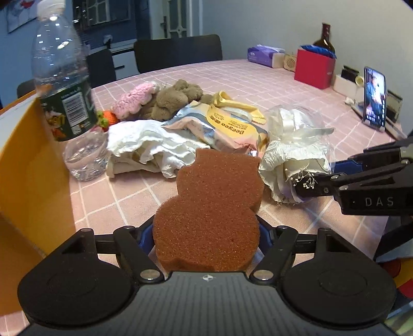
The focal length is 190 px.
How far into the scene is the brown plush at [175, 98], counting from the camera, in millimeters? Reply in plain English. From where the picture was taken, the brown plush at [175, 98] is about 255 mm away.
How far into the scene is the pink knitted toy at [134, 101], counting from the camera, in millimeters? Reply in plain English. From where the picture was taken, the pink knitted toy at [134, 101] is about 246 mm away.
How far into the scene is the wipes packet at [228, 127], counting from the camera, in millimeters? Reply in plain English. From where the picture was taken, the wipes packet at [228, 127] is about 231 mm away.
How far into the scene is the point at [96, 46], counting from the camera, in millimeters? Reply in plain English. From where the picture was taken, the point at [96, 46] is about 1615 mm away.
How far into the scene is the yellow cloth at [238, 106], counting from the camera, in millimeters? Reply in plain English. From where the picture was taken, the yellow cloth at [238, 106] is about 322 mm away.
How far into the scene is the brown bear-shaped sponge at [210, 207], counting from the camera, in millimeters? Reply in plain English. From where the picture was taken, the brown bear-shaped sponge at [210, 207] is about 132 mm away.
